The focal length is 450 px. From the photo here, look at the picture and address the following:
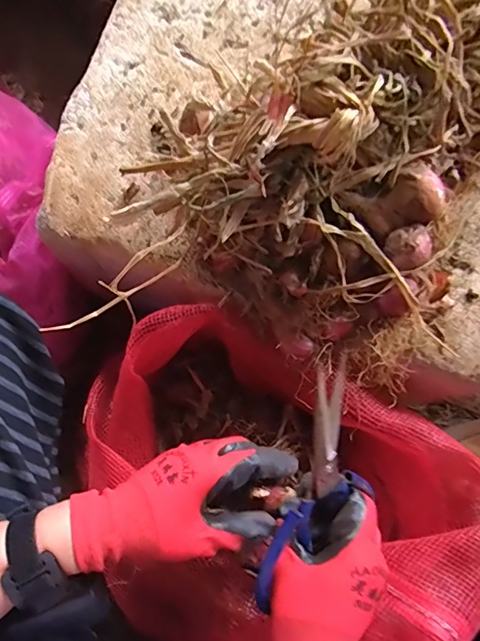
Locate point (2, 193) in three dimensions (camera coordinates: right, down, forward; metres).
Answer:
(-0.264, -0.138, 0.502)

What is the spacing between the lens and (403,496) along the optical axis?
46.2cm

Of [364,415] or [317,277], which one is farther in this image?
[364,415]

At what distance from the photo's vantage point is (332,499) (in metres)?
0.328

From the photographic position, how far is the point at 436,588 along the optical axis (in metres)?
0.352

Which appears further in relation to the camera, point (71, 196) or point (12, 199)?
point (12, 199)

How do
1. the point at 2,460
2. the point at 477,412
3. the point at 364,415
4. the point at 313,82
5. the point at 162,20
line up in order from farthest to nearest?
the point at 477,412, the point at 162,20, the point at 364,415, the point at 2,460, the point at 313,82

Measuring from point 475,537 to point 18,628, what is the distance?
14.42 inches

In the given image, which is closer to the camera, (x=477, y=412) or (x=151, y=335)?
(x=151, y=335)

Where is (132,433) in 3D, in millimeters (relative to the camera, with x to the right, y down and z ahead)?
(-104, 109, 416)

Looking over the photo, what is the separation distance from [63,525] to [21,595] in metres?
0.050

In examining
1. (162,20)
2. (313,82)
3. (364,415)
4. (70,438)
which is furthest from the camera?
(70,438)

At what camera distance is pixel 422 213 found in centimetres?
32.4

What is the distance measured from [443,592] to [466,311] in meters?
0.229

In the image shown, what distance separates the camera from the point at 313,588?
0.280 m

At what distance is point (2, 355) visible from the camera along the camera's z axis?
1.305 feet

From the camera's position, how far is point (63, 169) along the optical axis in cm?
43.3

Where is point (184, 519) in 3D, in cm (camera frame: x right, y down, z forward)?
(-4.0, 14.3, 30.7)

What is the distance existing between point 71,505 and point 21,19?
903mm

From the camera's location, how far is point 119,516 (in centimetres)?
30.3

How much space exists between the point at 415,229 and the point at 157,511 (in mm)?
262

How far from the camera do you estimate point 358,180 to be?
1.085 ft

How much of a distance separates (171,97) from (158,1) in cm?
10.3
